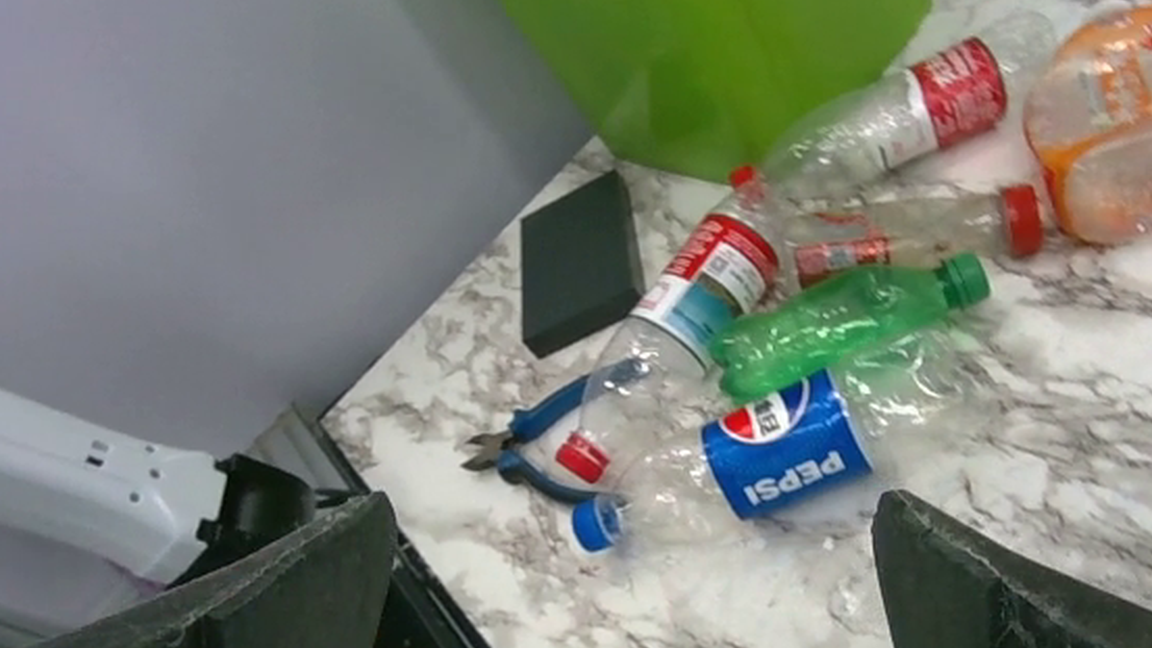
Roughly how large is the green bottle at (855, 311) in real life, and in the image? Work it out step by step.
True span ~ 15.4 cm
Endpoints: (723, 368), (978, 260)
Span in pixels = sqrt((978 - 723)**2 + (368 - 260)**2) = 277 px
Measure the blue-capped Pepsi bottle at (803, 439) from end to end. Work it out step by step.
True span ~ 24.9 cm
Endpoints: (581, 543), (974, 360)
Span in pixels = sqrt((974 - 581)**2 + (543 - 360)**2) = 434 px
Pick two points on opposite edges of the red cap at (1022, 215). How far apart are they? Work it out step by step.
True span ~ 3.9 cm
Endpoints: (1018, 186), (1028, 255)
Span in pixels = sqrt((1028 - 1018)**2 + (255 - 186)**2) = 70 px
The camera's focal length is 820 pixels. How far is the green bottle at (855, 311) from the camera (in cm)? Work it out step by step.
Depth = focal length * true span / span in pixels = 820 * 15.4 / 277 = 45.6 cm
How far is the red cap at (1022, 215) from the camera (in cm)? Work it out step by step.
Depth = focal length * true span / span in pixels = 820 * 3.9 / 70 = 45.7 cm
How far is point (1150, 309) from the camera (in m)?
0.430
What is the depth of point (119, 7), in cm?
58.2
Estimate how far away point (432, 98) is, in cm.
74.0
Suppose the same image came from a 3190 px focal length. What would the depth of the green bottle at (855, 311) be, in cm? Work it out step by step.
Depth = focal length * true span / span in pixels = 3190 * 15.4 / 277 = 177.4 cm
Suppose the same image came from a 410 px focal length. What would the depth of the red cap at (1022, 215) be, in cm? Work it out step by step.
Depth = focal length * true span / span in pixels = 410 * 3.9 / 70 = 22.8 cm
